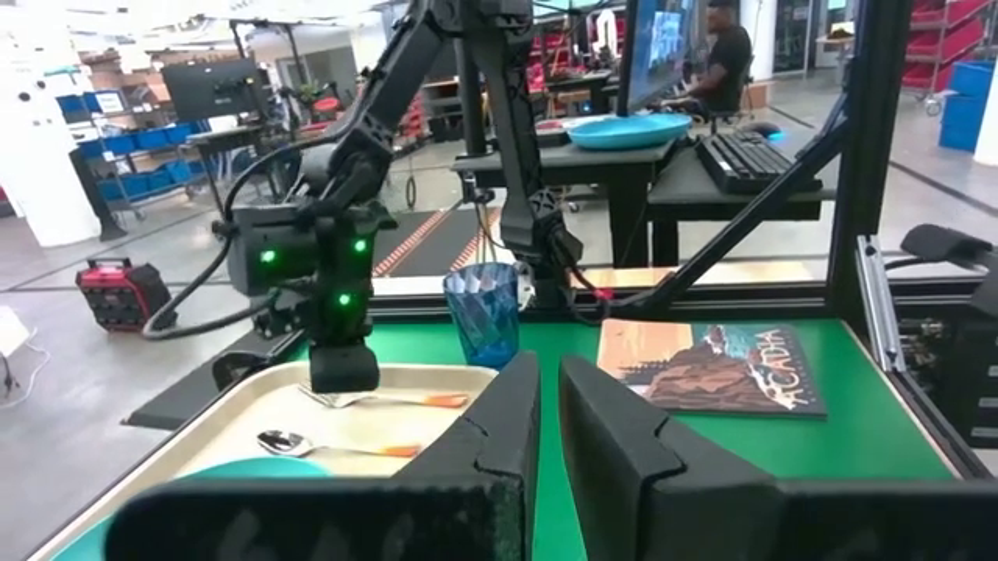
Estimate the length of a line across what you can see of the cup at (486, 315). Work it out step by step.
Physical size ≈ 7.3 cm
Edges: (454, 317), (516, 315)
Apparent size = sqrt((516 - 454)^2 + (317 - 315)^2) = 62 px
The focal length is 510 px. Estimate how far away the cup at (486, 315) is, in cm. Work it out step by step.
Depth = focal length * physical size / apparent size = 510 * 7.3 / 62 = 60.0 cm
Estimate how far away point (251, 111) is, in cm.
451.4
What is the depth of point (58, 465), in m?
2.057
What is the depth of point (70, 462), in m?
2.066
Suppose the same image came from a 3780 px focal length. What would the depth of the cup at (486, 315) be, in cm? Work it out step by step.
Depth = focal length * physical size / apparent size = 3780 * 7.3 / 62 = 445.1 cm
